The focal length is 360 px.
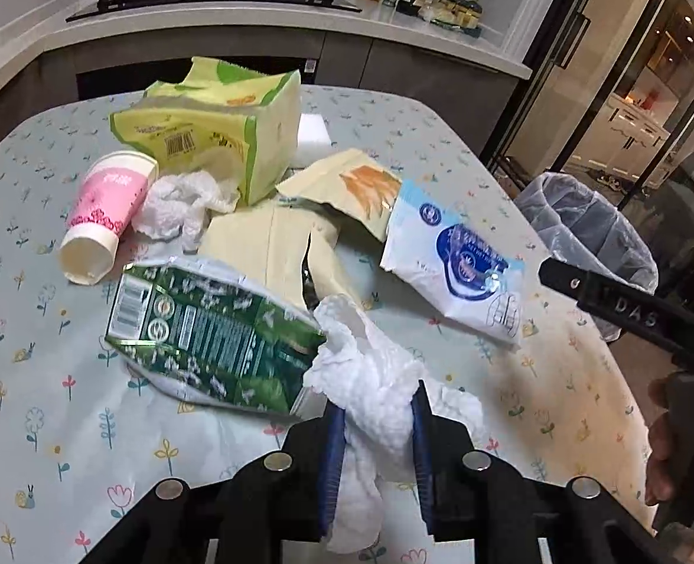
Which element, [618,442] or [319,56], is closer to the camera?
[618,442]

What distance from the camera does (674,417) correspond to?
12.2 cm

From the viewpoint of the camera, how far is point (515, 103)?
100.5 centimetres

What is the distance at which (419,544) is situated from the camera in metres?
0.159

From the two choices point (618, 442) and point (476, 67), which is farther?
point (476, 67)

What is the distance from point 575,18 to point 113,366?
1335 millimetres

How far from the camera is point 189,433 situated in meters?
0.178

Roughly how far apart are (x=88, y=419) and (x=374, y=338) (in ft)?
0.588

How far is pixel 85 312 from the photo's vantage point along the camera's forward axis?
20.6 cm

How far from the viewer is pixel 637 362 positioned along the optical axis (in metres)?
1.369

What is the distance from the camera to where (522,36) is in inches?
34.31

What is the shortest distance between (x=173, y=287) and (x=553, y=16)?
1.247m

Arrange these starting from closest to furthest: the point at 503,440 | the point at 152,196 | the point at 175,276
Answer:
the point at 175,276, the point at 503,440, the point at 152,196

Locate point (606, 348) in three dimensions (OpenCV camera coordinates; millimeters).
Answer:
(250, 63, 283)

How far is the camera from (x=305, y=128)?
1.122 feet

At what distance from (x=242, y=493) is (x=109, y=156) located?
272 mm

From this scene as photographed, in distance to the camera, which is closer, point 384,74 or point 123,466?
point 123,466

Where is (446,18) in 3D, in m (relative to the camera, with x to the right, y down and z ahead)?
(0.299, -0.858, 0.917)

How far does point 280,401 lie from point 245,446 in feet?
0.143

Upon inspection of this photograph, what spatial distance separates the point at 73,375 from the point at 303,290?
167 millimetres

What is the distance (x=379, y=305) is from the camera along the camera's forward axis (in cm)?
26.1

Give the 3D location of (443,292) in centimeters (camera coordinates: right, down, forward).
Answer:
(6.7, 0.7, 24.5)

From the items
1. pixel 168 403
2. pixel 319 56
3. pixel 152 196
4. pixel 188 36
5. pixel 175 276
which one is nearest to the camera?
pixel 175 276
